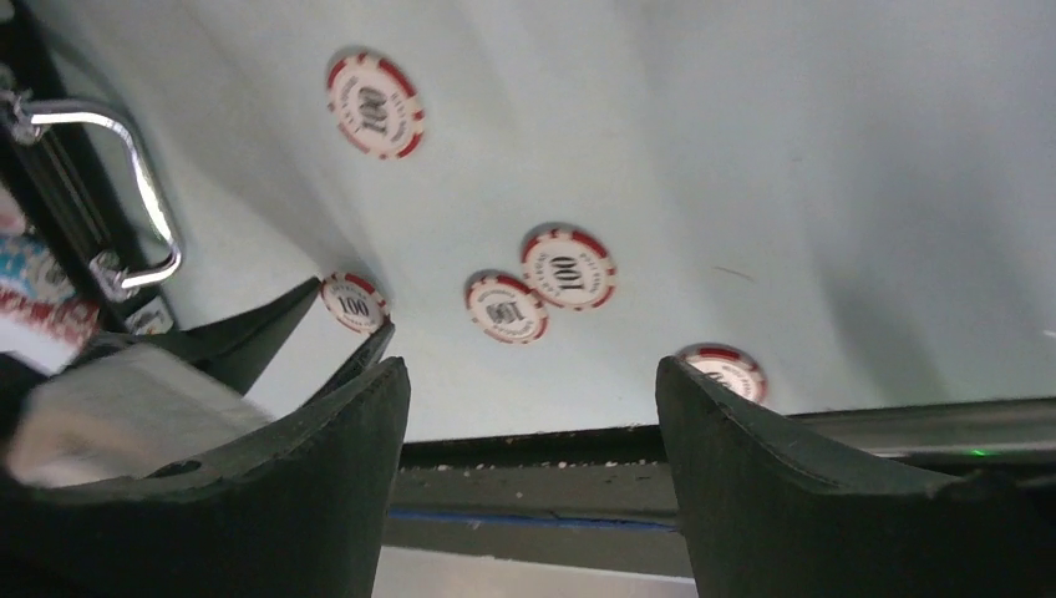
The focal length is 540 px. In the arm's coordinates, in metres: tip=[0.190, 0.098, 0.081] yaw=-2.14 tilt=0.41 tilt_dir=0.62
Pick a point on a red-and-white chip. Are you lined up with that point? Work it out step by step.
Red-and-white chip: pixel (375, 105)
Going straight down, the gripper lands at: (605, 222)
Gap right in the image ≈ -0.090 m
Gap up in the image ≈ 0.034 m
Image right, in the arm's axes = (cos(yaw), sin(yaw)) = (cos(-2.14), sin(-2.14)) = (-0.539, -0.842)
Image up, in the arm's axes = (-sin(yaw), cos(yaw)) = (0.842, -0.539)
Move = gap right · image right + gap up · image up = -0.090 · (-0.539, -0.842) + 0.034 · (0.842, -0.539) = (0.077, 0.057) m
Goal = tip + move = (0.190, 0.098) + (0.077, 0.057) = (0.267, 0.155) m
Distance to move = √(0.077² + 0.057²) = 0.096 m
Lined up (within 0.02 m)? 0.096 ≥ 0.02, so no
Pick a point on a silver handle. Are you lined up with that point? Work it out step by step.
Silver handle: pixel (45, 112)
Going straight down, the gripper lands at: (605, 222)
Gap right in the image ≈ -0.247 m
Gap up in the image ≈ 0.020 m
Image right, in the arm's axes = (cos(yaw), sin(yaw)) = (cos(-2.14), sin(-2.14)) = (-0.539, -0.842)
Image up, in the arm's axes = (-sin(yaw), cos(yaw)) = (0.842, -0.539)
Move = gap right · image right + gap up · image up = -0.247 · (-0.539, -0.842) + 0.020 · (0.842, -0.539) = (0.150, 0.197) m
Goal = tip + move = (0.190, 0.098) + (0.150, 0.197) = (0.340, 0.295) m
Distance to move = √(0.150² + 0.197²) = 0.248 m
Lined up (within 0.02 m)? 0.248 ≥ 0.02, so no
